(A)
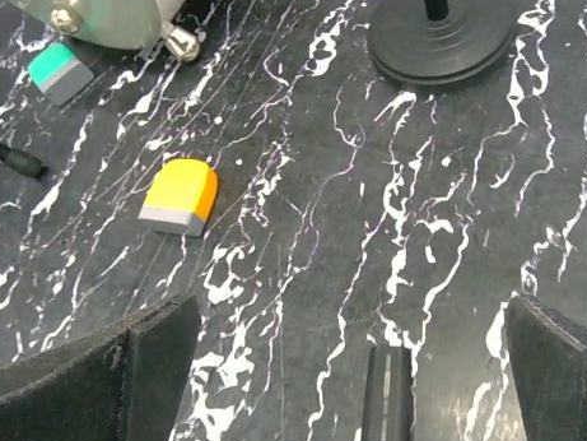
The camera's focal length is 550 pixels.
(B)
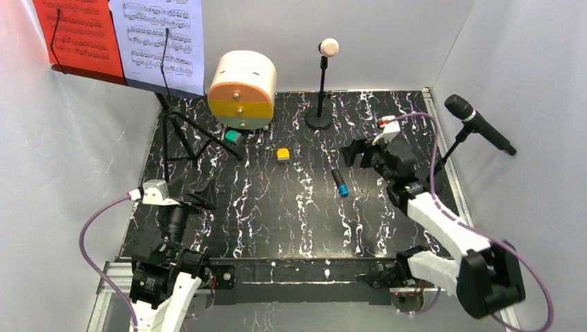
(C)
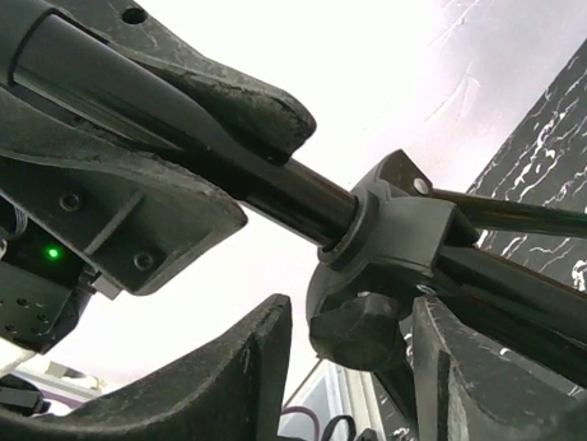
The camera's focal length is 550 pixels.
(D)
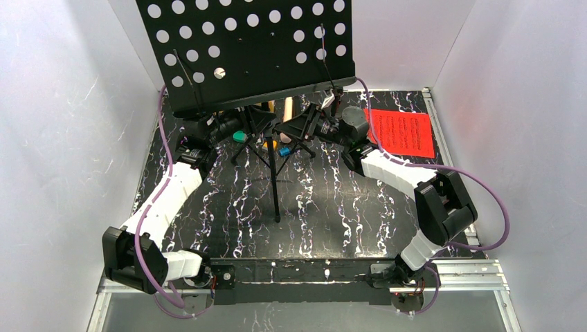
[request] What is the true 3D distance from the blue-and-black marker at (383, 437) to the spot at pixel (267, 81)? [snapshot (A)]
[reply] roughly 290 millimeters
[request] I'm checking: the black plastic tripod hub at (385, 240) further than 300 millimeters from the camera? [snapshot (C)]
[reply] no
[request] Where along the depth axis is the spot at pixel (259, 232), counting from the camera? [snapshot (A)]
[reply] Depth: 390 millimeters.
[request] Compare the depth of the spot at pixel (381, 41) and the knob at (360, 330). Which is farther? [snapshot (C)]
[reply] My answer is the spot at pixel (381, 41).
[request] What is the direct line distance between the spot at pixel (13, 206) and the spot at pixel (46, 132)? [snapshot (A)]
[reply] About 72 millimeters, straight-line.
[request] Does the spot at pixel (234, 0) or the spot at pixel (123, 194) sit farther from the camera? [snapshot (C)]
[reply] That's the spot at pixel (234, 0).
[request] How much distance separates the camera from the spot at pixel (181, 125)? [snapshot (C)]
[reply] It's 146 millimeters away.
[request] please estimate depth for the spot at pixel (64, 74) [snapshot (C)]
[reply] 139 millimeters.
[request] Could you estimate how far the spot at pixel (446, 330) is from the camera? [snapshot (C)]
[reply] 107 millimeters, roughly.
